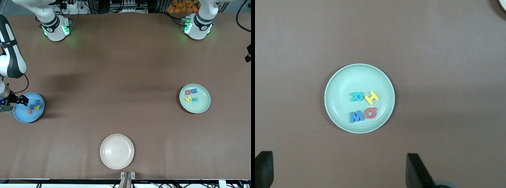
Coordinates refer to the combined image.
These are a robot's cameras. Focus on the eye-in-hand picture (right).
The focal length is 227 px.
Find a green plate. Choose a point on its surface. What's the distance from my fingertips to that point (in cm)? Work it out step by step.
Where the fingertips would meet: pixel (340, 164), depth ≈ 16.4 cm
Green plate: pixel (346, 80), depth ≈ 65.7 cm
Forward = object depth - fingertip depth = 65.7 - 16.4 = 49.3 cm
Right of the fingertips ≈ -1.1 cm
Down from the fingertips ≈ -6.0 cm
Distance = sqrt(forward^2 + right^2 + down^2) = sqrt(49.3^2 + (-1.1)^2 + (-6.0)^2) = 49.7 cm
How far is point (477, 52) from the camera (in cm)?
67.1
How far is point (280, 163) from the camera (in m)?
0.667
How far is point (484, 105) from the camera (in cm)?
68.0
